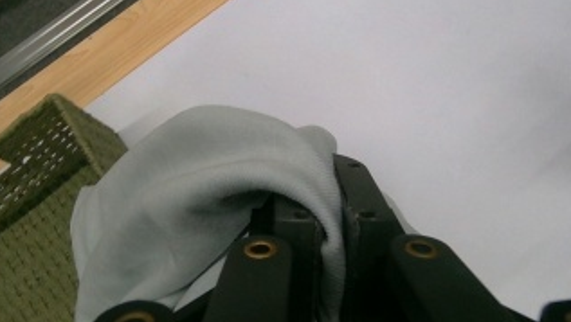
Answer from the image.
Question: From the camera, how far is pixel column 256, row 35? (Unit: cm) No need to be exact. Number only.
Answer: 48

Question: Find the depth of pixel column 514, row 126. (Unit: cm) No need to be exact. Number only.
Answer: 43

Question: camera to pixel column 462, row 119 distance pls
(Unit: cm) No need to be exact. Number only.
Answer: 44

